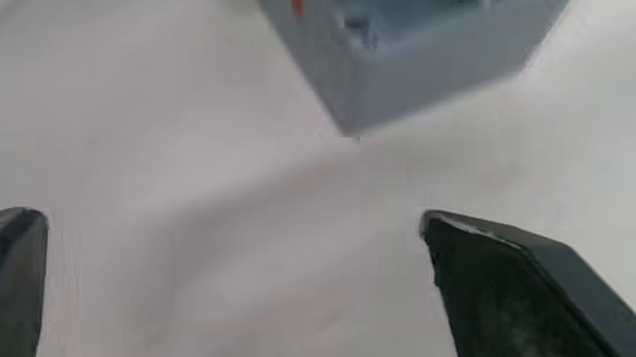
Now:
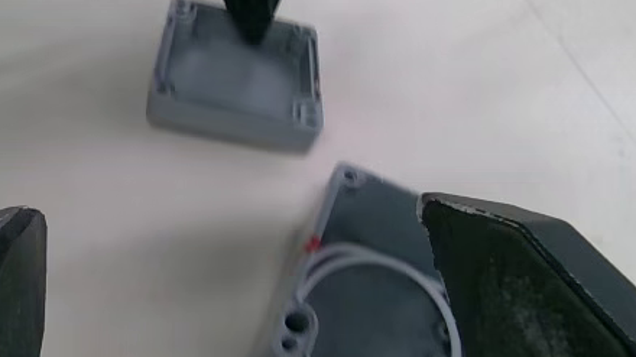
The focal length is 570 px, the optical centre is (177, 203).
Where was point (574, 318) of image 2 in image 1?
on the gripper
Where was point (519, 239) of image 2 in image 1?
on the gripper
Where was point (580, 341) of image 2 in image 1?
on the gripper
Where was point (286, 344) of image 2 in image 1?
moved
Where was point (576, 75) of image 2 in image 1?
out of view
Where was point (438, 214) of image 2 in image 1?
on the gripper
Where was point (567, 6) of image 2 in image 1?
out of view
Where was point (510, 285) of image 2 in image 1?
on the gripper
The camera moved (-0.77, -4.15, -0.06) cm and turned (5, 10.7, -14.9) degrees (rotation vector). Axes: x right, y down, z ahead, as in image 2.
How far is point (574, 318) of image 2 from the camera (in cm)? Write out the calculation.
Match in image 1: it moves with the camera, so can't triangulate
Depth by eye ≈ 6.5 cm
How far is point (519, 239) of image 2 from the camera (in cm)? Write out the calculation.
Match in image 1: it moves with the camera, so can't triangulate
Depth by eye ≈ 7.6 cm
